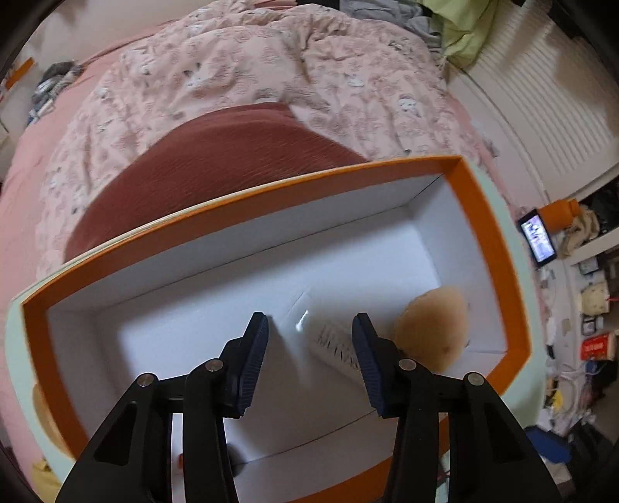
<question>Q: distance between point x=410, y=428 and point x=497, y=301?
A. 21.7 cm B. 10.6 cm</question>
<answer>B</answer>
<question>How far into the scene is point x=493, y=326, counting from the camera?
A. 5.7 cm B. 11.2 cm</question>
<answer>B</answer>
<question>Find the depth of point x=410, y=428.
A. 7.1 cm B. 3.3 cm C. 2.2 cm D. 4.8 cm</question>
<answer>D</answer>
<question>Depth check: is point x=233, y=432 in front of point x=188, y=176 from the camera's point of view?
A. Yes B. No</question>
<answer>A</answer>
